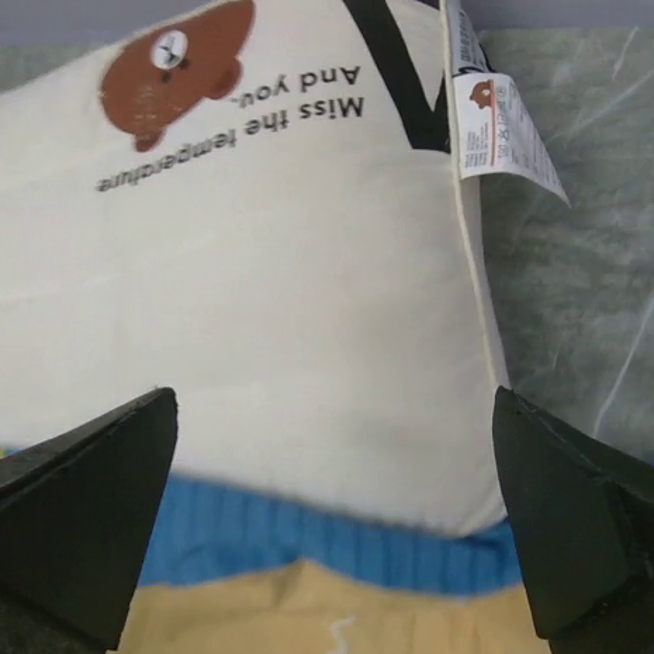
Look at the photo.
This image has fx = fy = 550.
Input: Moving the blue cloth seen at (214,533) away from the photo's centre by pushing: which side is the pusher on, right or left? Answer in JSON.
Output: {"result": "right"}
Input: Assuming grippers parked at each side edge of the image and the closer one picks things up, will the left gripper pick up the pillow seen at (220,211)? Answer in JSON.
Output: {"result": "yes"}
